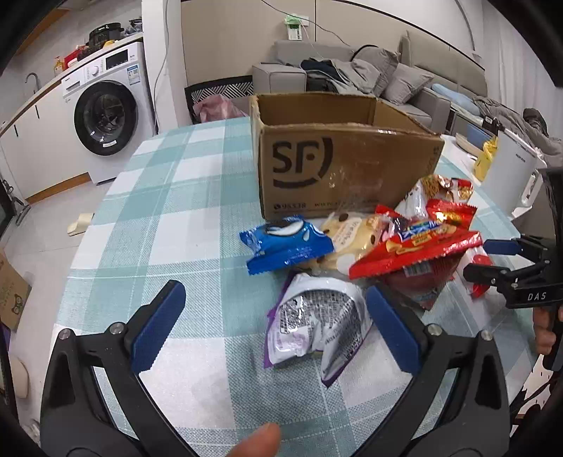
farther of the grey sofa at pixel (x=279, y=78) and the brown SF cardboard box at pixel (x=348, y=158): grey sofa
greater camera distance (the blue cookie pack at pixel (x=287, y=244), the washing machine at pixel (x=106, y=113)): washing machine
the cream pack at pixel (x=347, y=236) depth from viewpoint (cm): 22.2
the table at pixel (x=169, y=197)-the silver-purple pouch at pixel (x=317, y=320) closer to camera: silver-purple pouch
